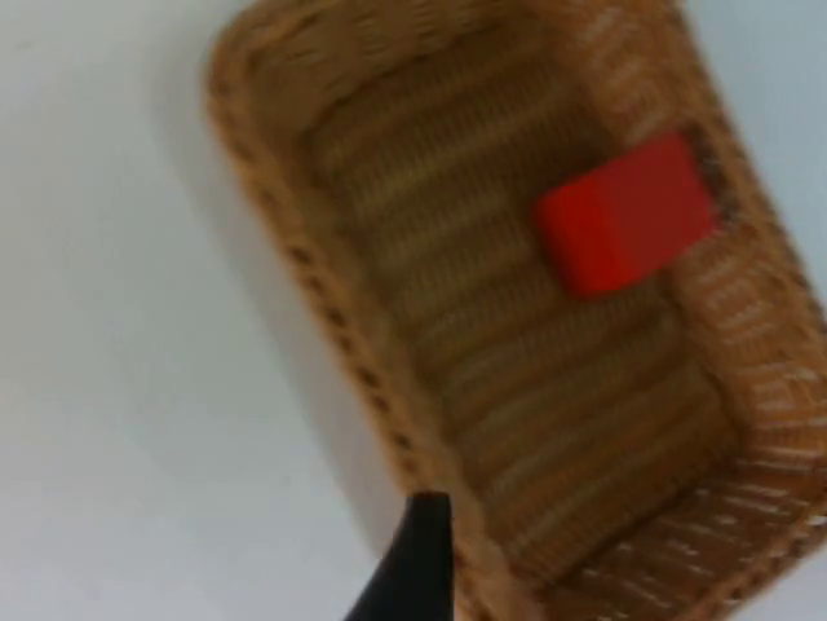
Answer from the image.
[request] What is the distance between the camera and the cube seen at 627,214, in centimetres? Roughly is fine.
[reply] About 32 cm from the camera.
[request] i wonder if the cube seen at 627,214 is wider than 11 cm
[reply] no
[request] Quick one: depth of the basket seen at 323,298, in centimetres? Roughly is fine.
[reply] Somewhere near 30 cm.
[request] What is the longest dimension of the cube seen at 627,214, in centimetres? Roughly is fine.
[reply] I make the cube seen at 627,214 about 7 cm.
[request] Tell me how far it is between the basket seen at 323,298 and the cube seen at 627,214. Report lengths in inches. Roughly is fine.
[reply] That's roughly 5 in.
